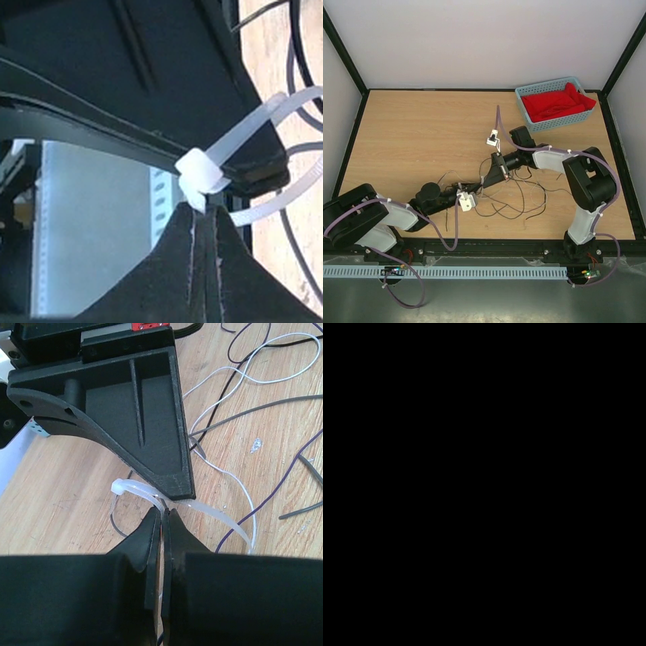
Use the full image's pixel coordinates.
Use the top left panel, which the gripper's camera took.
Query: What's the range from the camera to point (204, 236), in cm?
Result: Around 11.8 centimetres
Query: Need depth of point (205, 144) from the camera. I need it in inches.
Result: Around 5.5 inches
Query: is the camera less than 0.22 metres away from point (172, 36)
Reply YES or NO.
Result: YES
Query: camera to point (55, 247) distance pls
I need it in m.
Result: Around 0.712 metres
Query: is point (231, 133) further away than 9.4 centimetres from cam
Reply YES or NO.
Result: YES
